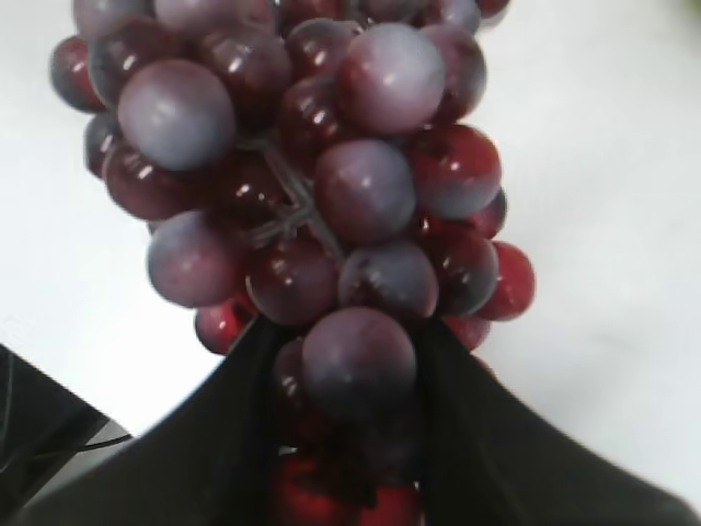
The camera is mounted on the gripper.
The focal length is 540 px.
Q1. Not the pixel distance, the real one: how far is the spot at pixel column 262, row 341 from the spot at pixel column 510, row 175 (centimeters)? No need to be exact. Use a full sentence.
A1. The straight-line distance between the spot at pixel column 262, row 341 and the spot at pixel column 510, row 175 is 13cm.

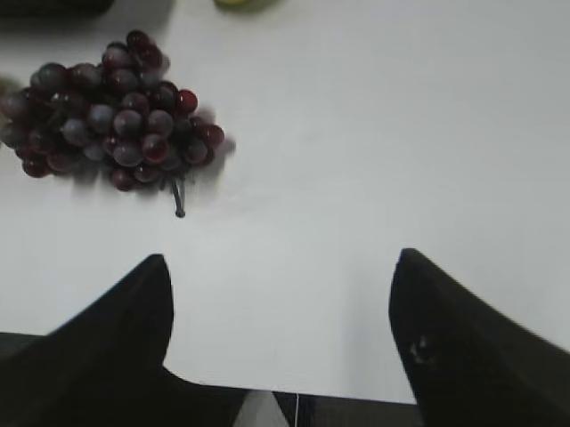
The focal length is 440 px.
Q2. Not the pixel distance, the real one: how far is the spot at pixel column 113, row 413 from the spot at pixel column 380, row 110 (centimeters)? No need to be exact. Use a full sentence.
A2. The straight-line distance between the spot at pixel column 113, row 413 and the spot at pixel column 380, row 110 is 28cm.

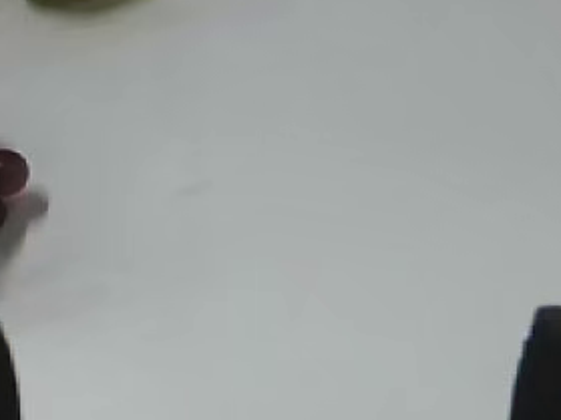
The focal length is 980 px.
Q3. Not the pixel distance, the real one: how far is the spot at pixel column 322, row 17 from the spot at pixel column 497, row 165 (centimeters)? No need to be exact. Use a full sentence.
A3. The straight-line distance between the spot at pixel column 322, row 17 and the spot at pixel column 497, row 165 is 11cm.

